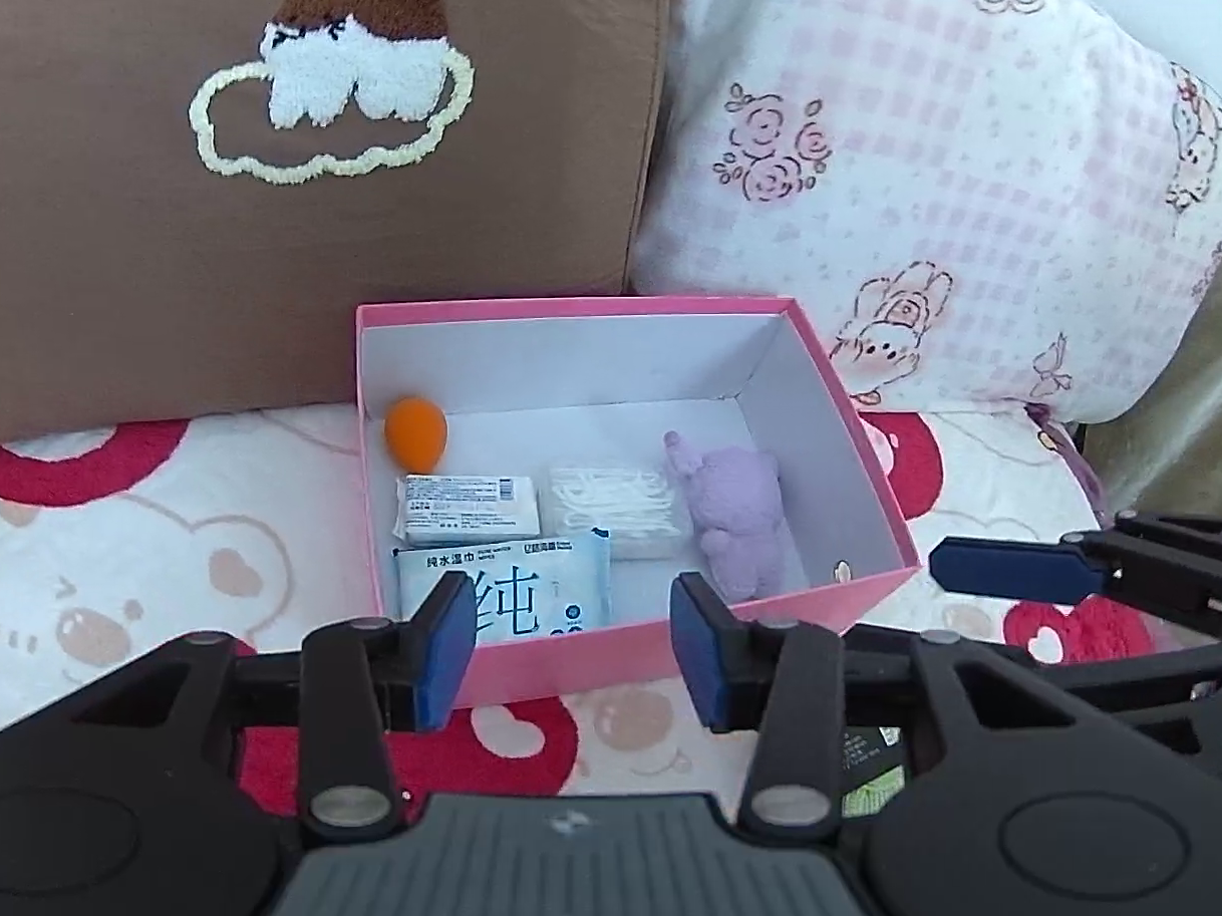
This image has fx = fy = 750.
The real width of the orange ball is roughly 39 millimetres.
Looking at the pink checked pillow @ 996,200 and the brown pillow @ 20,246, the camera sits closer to the brown pillow.
